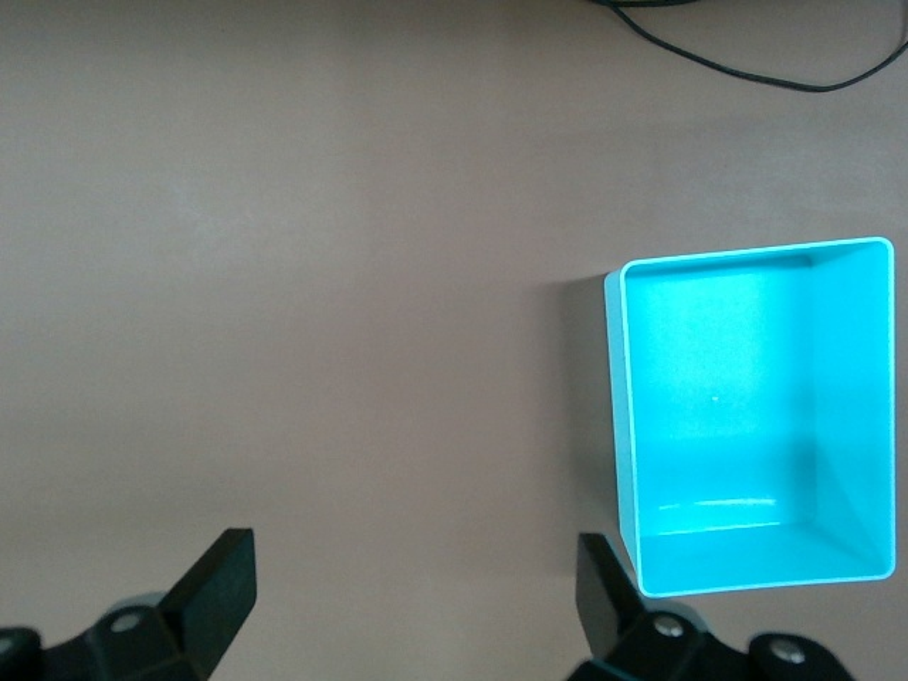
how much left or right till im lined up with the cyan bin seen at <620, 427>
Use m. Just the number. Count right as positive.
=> 0.180
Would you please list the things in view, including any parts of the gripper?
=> Blue bin, black cable, two black gripper fingers
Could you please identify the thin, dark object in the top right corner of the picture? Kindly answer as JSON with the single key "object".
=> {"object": "black cable"}
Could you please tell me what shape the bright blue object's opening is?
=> Its opening is rectangular with rounded corners.
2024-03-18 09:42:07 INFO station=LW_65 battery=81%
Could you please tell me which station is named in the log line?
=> The station named in the log line is LW_65.
